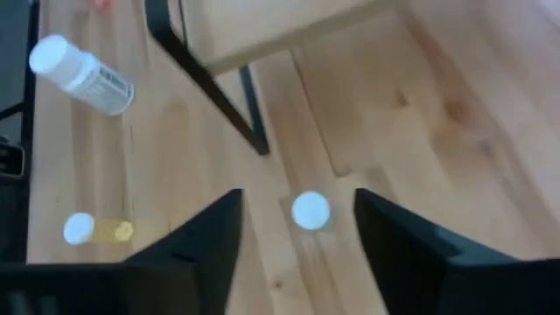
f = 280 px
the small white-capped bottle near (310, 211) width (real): 27mm
